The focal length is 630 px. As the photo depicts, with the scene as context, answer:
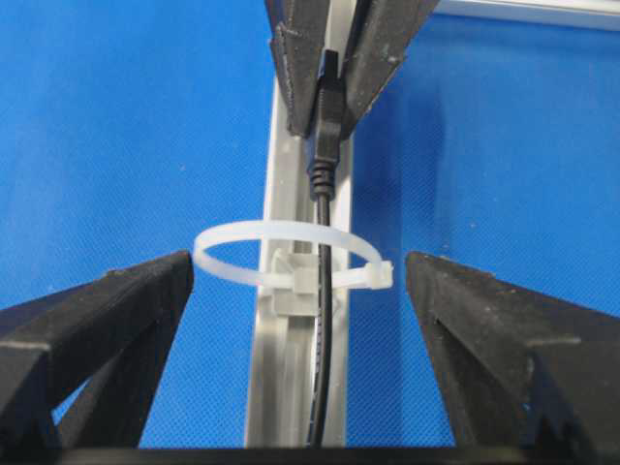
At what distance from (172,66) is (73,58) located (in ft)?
0.133

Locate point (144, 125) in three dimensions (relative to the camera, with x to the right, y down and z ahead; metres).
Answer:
(-0.063, -0.046, 0.247)

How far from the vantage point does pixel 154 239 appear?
0.750ft

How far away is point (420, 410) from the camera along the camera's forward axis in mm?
211

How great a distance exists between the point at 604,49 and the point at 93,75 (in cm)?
22.2

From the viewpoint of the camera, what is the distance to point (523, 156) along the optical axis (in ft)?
0.837

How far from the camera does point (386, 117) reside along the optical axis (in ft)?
0.844

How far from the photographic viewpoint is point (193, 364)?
0.694 feet

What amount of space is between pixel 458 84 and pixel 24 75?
0.178 metres

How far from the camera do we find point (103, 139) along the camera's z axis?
0.243 metres

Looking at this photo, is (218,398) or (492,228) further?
(492,228)

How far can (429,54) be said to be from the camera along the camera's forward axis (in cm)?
27.2

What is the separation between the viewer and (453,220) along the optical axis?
24.1 cm

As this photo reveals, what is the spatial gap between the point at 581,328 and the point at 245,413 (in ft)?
0.449

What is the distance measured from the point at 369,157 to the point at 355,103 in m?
0.065

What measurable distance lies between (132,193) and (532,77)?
17.5 centimetres

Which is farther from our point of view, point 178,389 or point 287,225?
point 178,389

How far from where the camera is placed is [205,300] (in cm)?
22.1

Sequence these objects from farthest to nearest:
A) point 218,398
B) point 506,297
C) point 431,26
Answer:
point 431,26 > point 218,398 > point 506,297

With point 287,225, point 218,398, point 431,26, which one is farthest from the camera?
point 431,26

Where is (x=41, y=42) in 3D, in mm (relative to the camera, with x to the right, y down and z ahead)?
(-109, -82, 260)

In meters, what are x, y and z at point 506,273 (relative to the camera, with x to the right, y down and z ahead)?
(0.074, 0.012, 0.234)

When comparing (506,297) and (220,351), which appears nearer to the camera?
(506,297)
